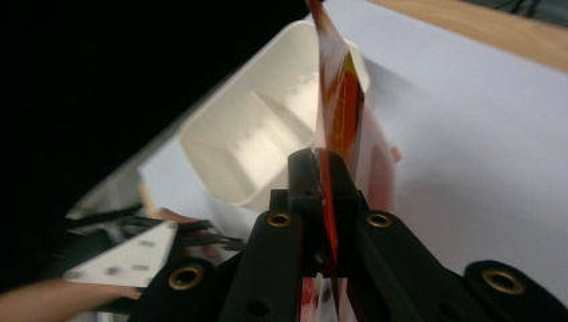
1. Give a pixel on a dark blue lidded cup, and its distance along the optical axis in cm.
not in this picture
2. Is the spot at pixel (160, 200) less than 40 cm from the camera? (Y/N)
N
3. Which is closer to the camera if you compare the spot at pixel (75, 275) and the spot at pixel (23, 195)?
the spot at pixel (75, 275)
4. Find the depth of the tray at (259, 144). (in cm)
roughly 44.5 cm
